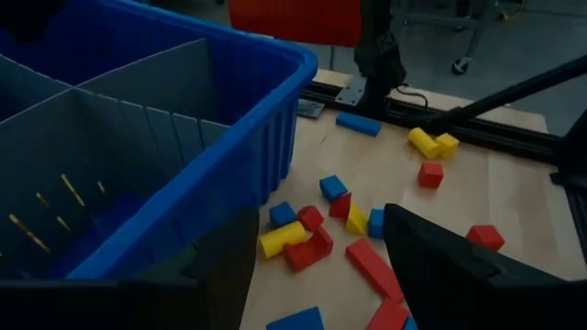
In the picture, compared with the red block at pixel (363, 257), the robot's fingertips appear higher.
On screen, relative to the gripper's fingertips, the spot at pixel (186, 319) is lower.
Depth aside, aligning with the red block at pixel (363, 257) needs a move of 3.1 in right and 7.4 in down.
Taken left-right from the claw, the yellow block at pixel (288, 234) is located 0.8 in left.
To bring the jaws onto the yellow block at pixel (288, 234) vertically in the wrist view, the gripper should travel 6.5 in down.
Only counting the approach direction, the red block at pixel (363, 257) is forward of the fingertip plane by 9.0 in.
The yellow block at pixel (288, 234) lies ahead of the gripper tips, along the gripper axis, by 9.7 in.
